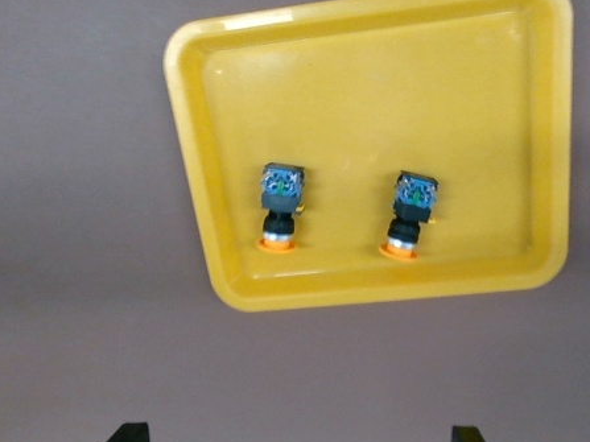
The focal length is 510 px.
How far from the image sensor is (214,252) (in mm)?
494

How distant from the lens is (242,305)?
0.50m

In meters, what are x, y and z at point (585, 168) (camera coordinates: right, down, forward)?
(0.262, -0.048, 0.441)

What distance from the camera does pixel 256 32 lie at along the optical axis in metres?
0.44

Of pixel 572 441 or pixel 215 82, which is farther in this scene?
pixel 572 441

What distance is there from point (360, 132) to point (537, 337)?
0.27 meters

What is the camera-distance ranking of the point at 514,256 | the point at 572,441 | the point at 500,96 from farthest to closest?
the point at 572,441 → the point at 514,256 → the point at 500,96

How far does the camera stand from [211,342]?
1.803ft

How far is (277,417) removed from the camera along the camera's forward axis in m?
0.56

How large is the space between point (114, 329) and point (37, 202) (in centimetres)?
15.1

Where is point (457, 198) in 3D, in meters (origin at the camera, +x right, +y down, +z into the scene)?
(0.152, -0.021, 0.469)

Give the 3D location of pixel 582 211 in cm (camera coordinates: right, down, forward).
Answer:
(26.6, -0.9, 45.1)

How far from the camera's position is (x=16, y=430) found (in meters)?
0.62

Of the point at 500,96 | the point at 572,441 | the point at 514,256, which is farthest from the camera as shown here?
the point at 572,441

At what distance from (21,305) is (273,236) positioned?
11.90 inches

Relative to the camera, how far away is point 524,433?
52.0cm

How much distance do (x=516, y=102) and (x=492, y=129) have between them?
0.099 ft

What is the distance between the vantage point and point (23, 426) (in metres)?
0.62

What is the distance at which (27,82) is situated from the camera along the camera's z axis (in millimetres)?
504

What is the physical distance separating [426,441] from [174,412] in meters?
0.29

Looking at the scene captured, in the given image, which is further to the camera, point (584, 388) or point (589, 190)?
point (584, 388)

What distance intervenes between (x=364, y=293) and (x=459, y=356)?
13.0 centimetres
